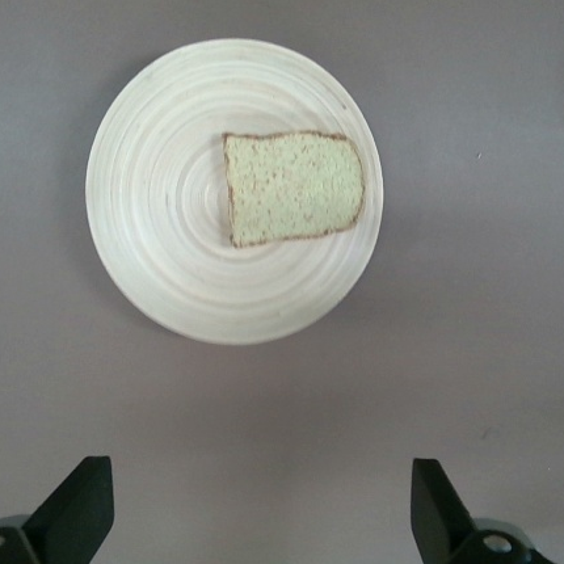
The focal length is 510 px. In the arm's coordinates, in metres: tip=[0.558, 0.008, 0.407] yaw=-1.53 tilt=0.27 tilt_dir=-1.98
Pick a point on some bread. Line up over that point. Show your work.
Bread: at (297, 185)
Going straight down, the gripper lands at: (193, 283)
Gap right in the image ≈ 0.110 m
Gap up in the image ≈ 0.100 m
Image right, in the arm's axes = (cos(yaw), sin(yaw)) = (cos(-1.53), sin(-1.53)) = (0.041, -0.999)
Image up, in the arm's axes = (-sin(yaw), cos(yaw)) = (0.999, 0.041)
Move = gap right × image right + gap up × image up = 0.110 × (0.041, -0.999) + 0.100 × (0.999, 0.041) = (0.104, -0.106) m
Goal = tip + move = (0.558, 0.008) + (0.104, -0.106) = (0.662, -0.098) m
Length of the move = √(0.104² + (-0.106)²) = 0.148 m
Lined up before moving (within 0.02 m)? 0.148 ≥ 0.02, so no
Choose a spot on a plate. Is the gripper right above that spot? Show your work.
Plate: at (156, 192)
Going straight down, the gripper lands at: (193, 283)
Gap right in the image ≈ -0.031 m
Gap up in the image ≈ 0.096 m
Image right, in the arm's axes = (cos(yaw), sin(yaw)) = (cos(-1.53), sin(-1.53)) = (0.041, -0.999)
Image up, in the arm's axes = (-sin(yaw), cos(yaw)) = (0.999, 0.041)
Move = gap right × image right + gap up × image up = -0.031 × (0.041, -0.999) + 0.096 × (0.999, 0.041) = (0.095, 0.035) m
Goal = tip + move = (0.558, 0.008) + (0.095, 0.035) = (0.653, 0.043) m
Length of the move = √(0.095² + 0.035²) = 0.101 m
Lined up (within 0.02 m)? 0.101 ≥ 0.02, so no
